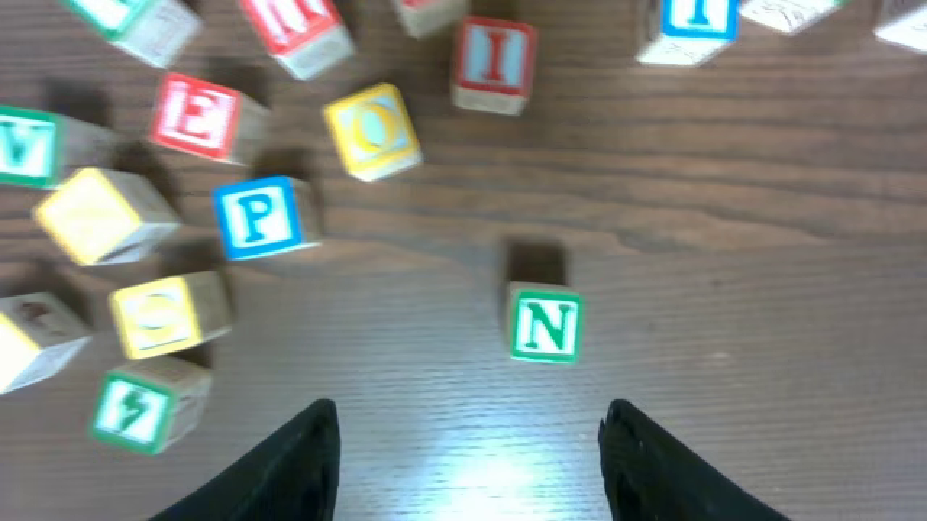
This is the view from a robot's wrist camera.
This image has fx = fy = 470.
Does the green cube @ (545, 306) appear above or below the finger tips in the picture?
above
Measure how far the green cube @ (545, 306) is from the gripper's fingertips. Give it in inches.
4.3 in
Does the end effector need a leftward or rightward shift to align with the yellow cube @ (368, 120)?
left
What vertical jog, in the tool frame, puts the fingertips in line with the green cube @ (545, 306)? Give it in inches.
1.2 in down
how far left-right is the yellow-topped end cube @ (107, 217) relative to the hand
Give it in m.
0.146 m left
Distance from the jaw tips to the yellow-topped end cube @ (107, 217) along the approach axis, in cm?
10.7 cm
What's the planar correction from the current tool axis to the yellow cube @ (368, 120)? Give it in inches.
1.5 in left and 1.6 in up
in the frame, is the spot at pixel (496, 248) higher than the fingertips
yes
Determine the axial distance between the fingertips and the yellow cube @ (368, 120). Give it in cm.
12.5 cm
